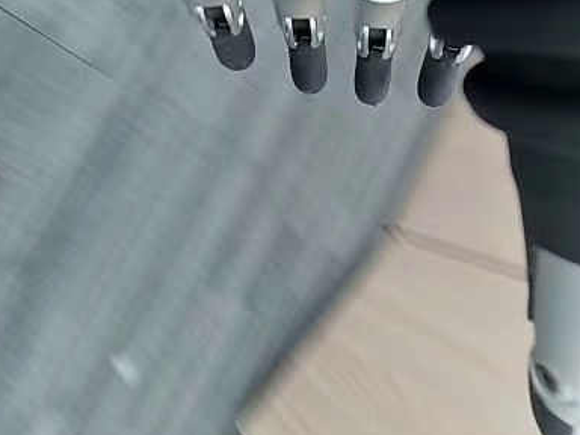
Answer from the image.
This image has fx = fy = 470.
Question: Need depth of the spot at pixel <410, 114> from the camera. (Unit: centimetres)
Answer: 84.0

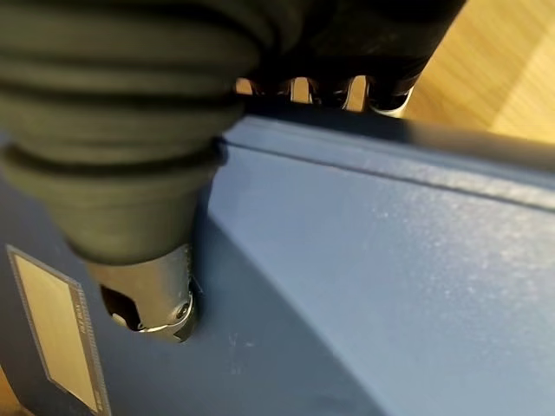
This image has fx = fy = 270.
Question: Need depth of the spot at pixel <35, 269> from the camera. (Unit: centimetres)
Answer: 14.0

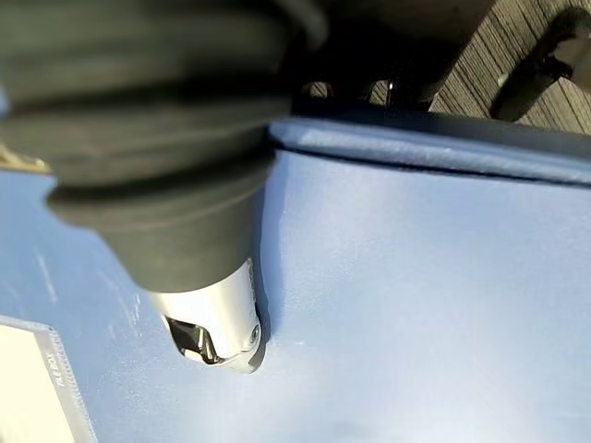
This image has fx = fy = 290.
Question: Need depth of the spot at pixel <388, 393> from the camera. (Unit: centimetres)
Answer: 11.8

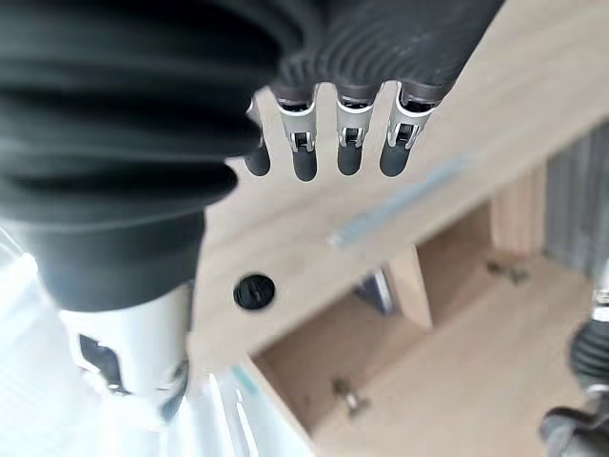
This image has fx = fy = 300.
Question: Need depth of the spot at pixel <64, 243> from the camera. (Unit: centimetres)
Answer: 6.0

